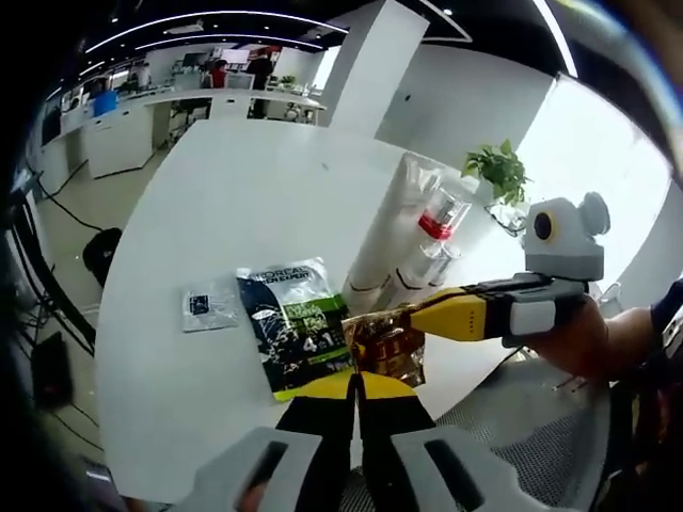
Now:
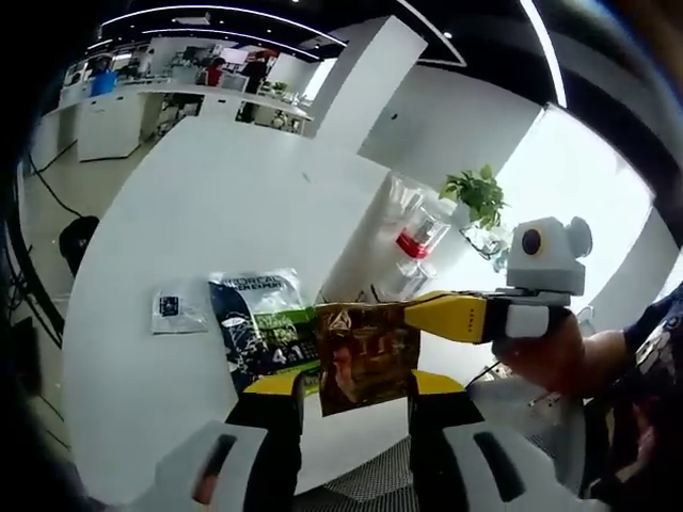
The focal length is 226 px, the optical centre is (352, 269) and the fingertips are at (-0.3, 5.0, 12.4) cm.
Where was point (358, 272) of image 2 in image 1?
[382, 257]
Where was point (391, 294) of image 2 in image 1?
[416, 278]
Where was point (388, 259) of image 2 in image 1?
[412, 242]
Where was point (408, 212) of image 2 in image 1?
[427, 194]
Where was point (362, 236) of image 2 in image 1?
[382, 221]
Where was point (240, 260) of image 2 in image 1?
[265, 254]
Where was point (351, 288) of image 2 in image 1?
[377, 273]
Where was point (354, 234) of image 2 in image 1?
[375, 219]
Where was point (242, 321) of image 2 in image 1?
[272, 313]
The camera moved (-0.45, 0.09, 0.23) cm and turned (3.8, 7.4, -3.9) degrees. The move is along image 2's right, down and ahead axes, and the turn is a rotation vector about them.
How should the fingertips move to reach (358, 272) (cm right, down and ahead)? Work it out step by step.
Same point in image 1: (382, 257)
Lens distortion: small
Corrected for the turn = (382, 257) rotated by (-3.8, -7.4, 3.9) degrees = (353, 273)
Disparity in x = 353 - 358 = -5 px, too small to triangulate
Depth ≈ 21.7 cm
Right of the camera = (x - centre x) · depth / focal length = (358 - 352) · 21.7 / 226 = 0.6 cm
Down from the camera = (y - centre y) · depth / focal length = (272 - 269) · 21.7 / 226 = 0.3 cm
From the fingertips = (right, down, depth) - fingertips = (0.6, 0.3, 21.7) - (-0.3, 5.0, 12.4) = (0.9, -4.7, 9.3) cm
Between the fingers? no
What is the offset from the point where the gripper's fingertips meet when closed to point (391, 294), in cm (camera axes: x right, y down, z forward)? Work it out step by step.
Same point in image 1: (416, 278)
Lens distortion: small
Corrected for the turn = (416, 278) rotated by (-3.8, -7.4, 3.9) degrees = (384, 296)
Disparity in x = 384 - 391 = -7 px, too small to triangulate
Depth ≈ 20.7 cm
Right of the camera = (x - centre x) · depth / focal length = (391 - 352) · 20.7 / 226 = 3.6 cm
Down from the camera = (y - centre y) · depth / focal length = (294 - 269) · 20.7 / 226 = 2.3 cm
From the fingertips = (right, down, depth) - fingertips = (3.6, 2.3, 20.7) - (-0.3, 5.0, 12.4) = (3.9, -2.7, 8.3) cm
Between the fingers? no
